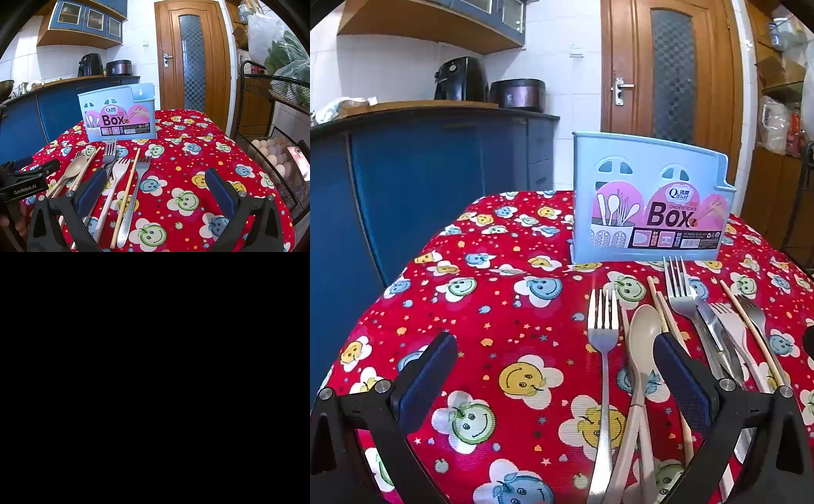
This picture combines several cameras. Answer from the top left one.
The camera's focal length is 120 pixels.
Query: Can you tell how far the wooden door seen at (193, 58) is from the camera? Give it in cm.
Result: 110.9 cm
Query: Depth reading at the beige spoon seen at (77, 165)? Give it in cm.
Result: 18.5 cm
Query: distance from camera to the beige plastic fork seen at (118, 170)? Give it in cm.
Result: 18.2 cm
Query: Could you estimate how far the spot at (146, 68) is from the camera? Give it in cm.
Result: 133.5 cm
